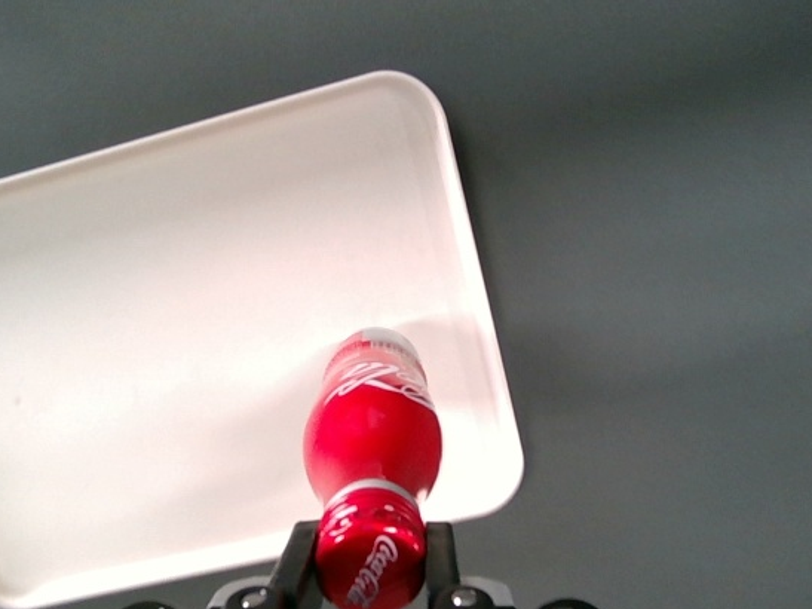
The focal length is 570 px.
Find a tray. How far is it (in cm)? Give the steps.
Pixel: (138, 305)
Endpoints: (148, 138), (244, 564)
Apparent size = sqrt((244 - 148)^2 + (564 - 138)^2) = 437 px
Physical size ≈ 27.3 cm
Distance = focal length * physical size / apparent size = 570 * 27.3 / 437 = 35.6 cm
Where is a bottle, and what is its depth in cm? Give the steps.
Pixel: (373, 430)
Endpoints: (307, 467), (435, 476)
Apparent size = sqrt((435 - 307)^2 + (476 - 467)^2) = 128 px
Physical size ≈ 4.4 cm
Distance = focal length * physical size / apparent size = 570 * 4.4 / 128 = 19.6 cm
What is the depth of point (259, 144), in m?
0.335
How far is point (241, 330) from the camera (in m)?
0.354
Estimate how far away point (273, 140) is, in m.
0.334
